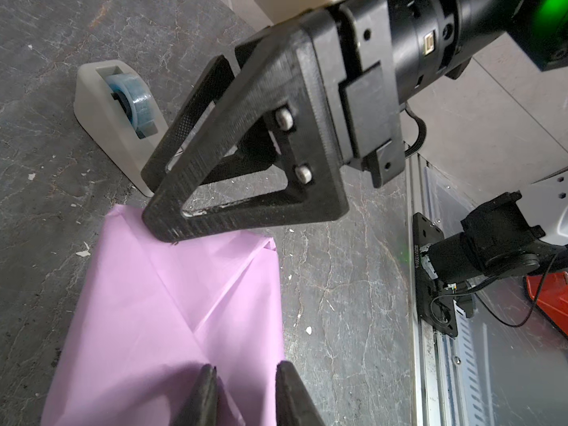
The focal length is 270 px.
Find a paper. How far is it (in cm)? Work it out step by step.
Position in the image: (162, 333)
Opposite edges: (64, 343), (284, 349)
Span in the image = √((284 − 64)² + (349 − 343)²) = 220 px
Physical span ≈ 7.5 cm
Distance = focal length × physical span / span in the image = 270 × 7.5 / 220 = 9.2 cm
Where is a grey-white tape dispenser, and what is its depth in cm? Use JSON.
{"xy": [112, 121], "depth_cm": 23.7}
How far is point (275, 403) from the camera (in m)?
0.090
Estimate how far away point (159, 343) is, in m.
0.090
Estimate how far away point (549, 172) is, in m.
0.577
